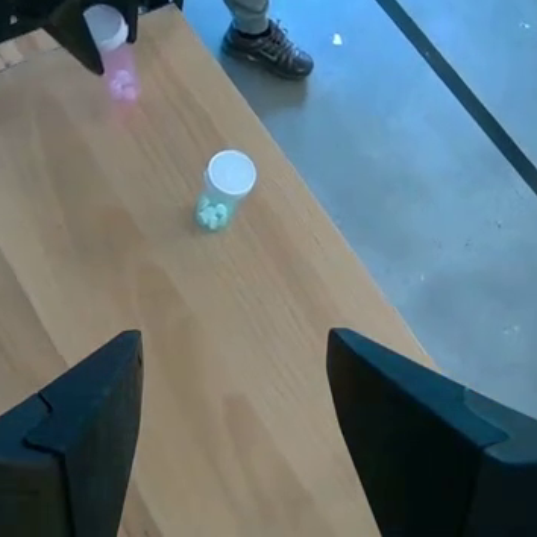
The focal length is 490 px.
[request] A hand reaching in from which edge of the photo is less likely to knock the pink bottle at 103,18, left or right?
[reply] Right.
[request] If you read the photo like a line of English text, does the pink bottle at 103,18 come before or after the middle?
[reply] Before.
